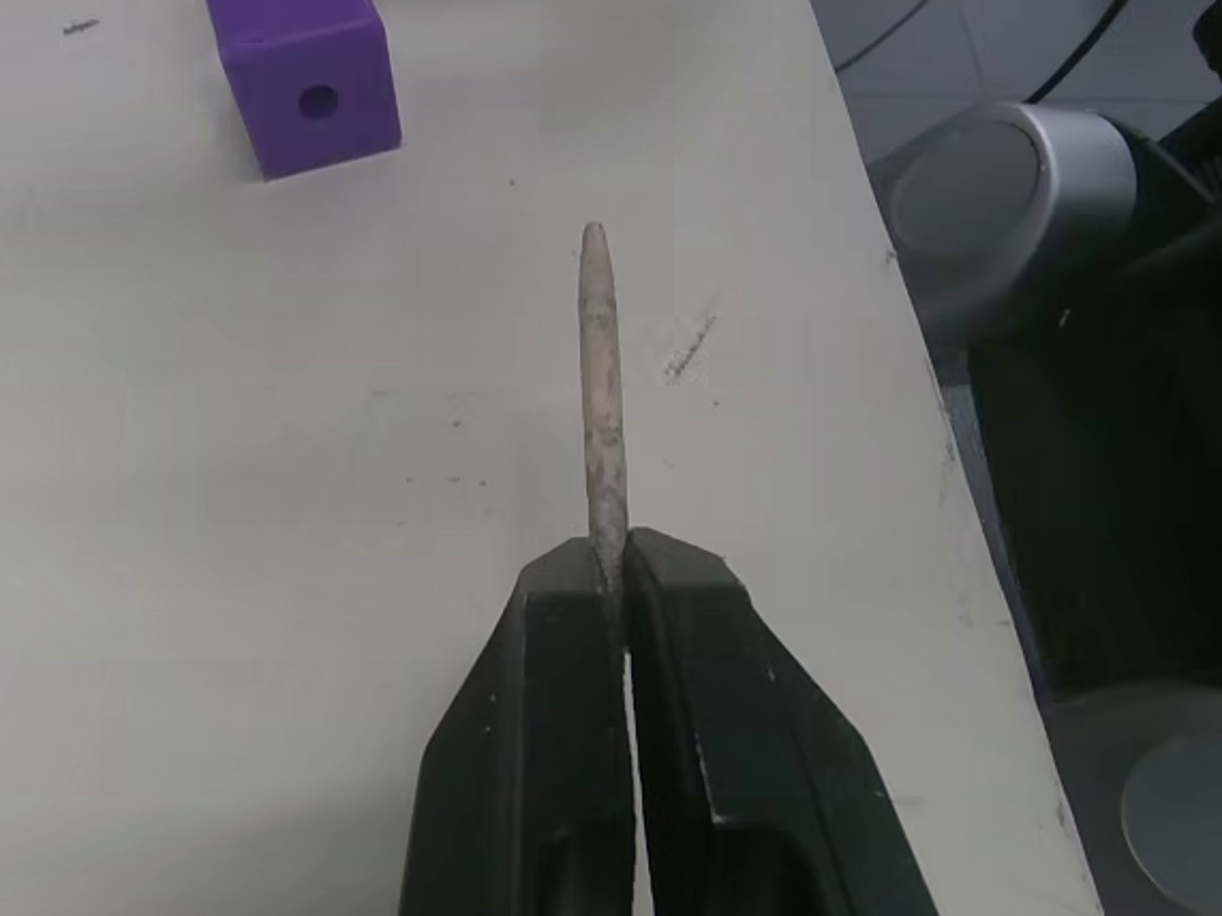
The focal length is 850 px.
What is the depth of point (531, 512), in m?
0.137
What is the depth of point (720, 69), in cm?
18.3
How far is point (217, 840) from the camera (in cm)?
11.5
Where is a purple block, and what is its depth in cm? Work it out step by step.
Position in the image: (302, 37)
Edges: (230, 78), (386, 39)
Apparent size = sqrt((386 - 230)^2 + (78 - 39)^2) = 161 px
Physical size: about 2.8 cm
Distance = focal length * physical size / apparent size = 850 * 2.8 / 161 = 14.8 cm
